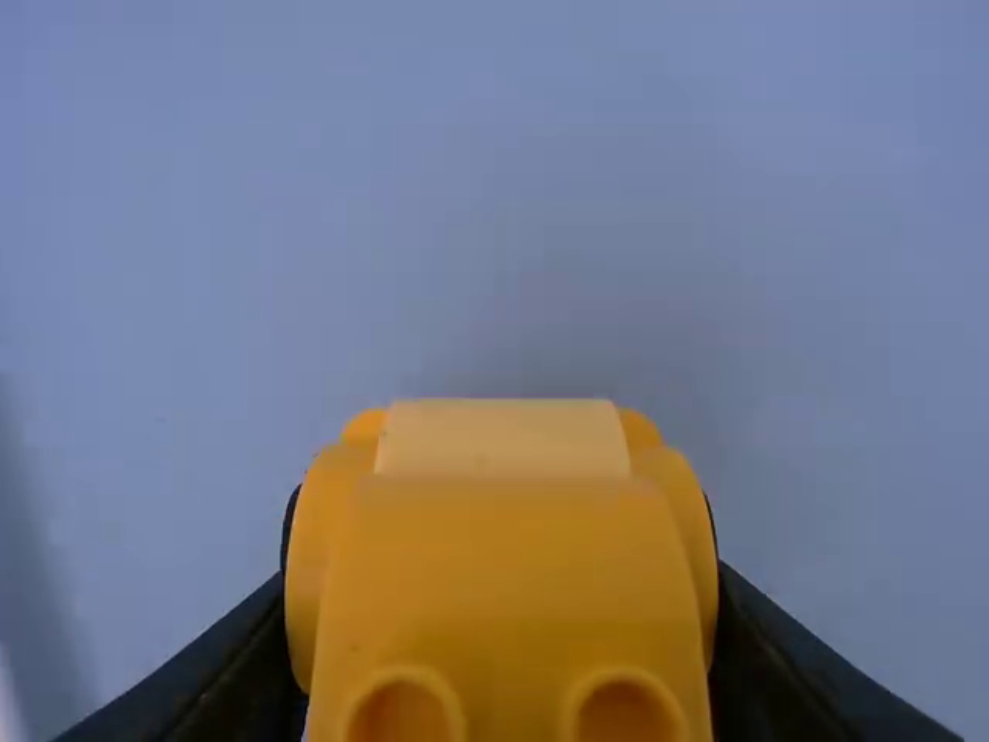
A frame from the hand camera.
**Gripper needs to face the yellow block located at [510, 588]. What's the shift across and up/down, in meters? Round it. Digits only. Use signs: + is right and down.**
+0.00, -0.02

**how far away is the yellow block located at [510, 588] from the camera in this shot
I need it in meters. Round it. Digits only.**
0.07

